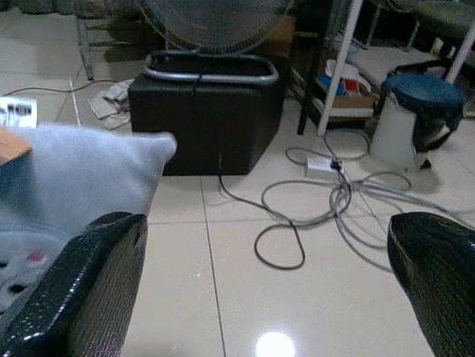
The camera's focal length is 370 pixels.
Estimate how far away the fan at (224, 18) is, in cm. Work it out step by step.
True span ≈ 37.3 cm
Endpoints: (148, 18), (281, 18)
Span in pixels = 281 − 148 = 133 px
Distance from the camera = focal length × true span / span in pixels = 370 × 37.3 / 133 = 103.8 cm
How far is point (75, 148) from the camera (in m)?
0.241
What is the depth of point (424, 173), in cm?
133.9
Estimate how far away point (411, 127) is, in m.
1.206
